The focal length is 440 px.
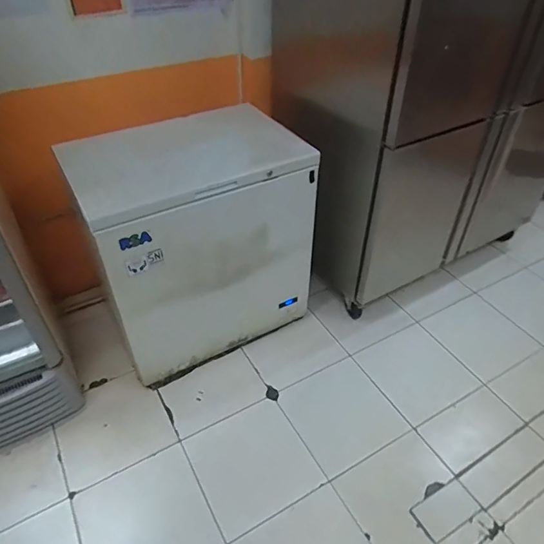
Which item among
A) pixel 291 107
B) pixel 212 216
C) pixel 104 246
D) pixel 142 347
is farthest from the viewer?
pixel 291 107

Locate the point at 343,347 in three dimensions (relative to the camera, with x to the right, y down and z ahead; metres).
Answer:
(0.316, 0.333, 1.943)

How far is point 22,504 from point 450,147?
1891mm

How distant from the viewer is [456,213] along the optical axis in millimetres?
1857

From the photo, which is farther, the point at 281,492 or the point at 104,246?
the point at 281,492

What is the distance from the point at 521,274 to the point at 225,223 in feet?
5.400

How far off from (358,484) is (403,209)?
100.1 cm

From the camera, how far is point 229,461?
1.594 m

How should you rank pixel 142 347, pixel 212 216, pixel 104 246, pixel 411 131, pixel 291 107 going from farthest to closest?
pixel 291 107
pixel 411 131
pixel 142 347
pixel 212 216
pixel 104 246

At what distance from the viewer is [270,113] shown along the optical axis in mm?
2071

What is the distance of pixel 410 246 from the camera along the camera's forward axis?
184.9cm

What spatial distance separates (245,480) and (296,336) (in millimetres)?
635

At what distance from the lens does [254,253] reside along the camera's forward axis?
5.494ft

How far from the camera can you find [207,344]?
5.916 feet

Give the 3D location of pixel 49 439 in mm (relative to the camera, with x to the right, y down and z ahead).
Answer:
(-803, 603, 1593)

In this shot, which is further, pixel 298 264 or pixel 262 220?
pixel 298 264

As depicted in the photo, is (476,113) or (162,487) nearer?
(162,487)

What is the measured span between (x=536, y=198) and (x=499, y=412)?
1.128 metres

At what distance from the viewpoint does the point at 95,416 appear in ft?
5.481

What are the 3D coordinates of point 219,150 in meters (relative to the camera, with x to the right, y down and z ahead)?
(-0.189, -0.438, 1.594)

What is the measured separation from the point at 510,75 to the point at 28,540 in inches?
86.48

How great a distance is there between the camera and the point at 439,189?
171.8cm

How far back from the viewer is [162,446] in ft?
5.332
